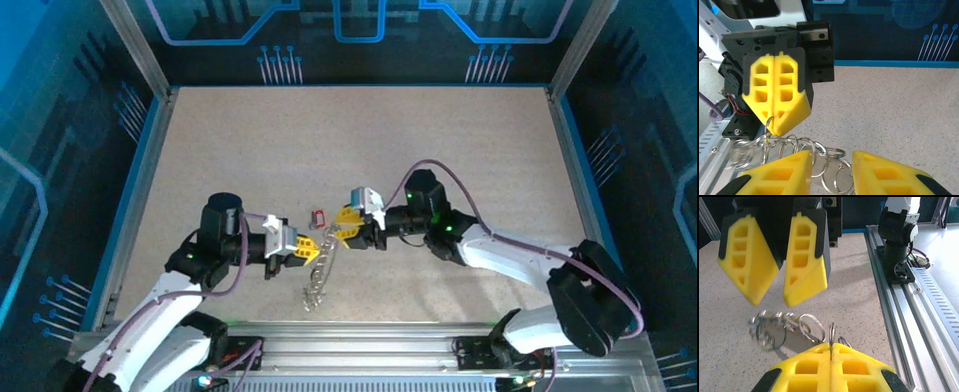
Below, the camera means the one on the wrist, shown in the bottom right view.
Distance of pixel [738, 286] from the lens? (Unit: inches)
4.1 inches

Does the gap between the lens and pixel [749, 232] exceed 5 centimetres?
yes

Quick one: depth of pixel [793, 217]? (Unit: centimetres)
11.5 centimetres

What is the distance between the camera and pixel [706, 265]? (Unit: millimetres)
563 millimetres

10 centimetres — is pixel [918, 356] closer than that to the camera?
no

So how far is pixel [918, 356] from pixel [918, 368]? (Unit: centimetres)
2.1 centimetres

